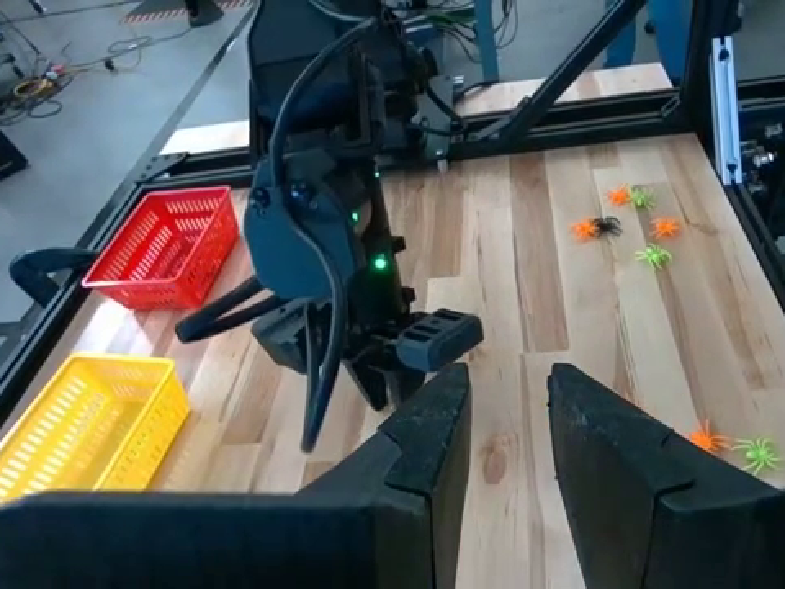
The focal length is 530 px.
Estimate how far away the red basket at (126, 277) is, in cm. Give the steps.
True size ≈ 15.7 cm
Edge pixels: (134, 309), (198, 189)
Size in pixels = √((198 - 134)² + (309 - 189)²) = 136 px
Distance from the camera = focal length × true size / size in pixels = 530 × 15.7 / 136 = 61.2 cm
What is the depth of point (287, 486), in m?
0.418
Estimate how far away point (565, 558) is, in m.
0.352
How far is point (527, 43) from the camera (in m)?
2.640
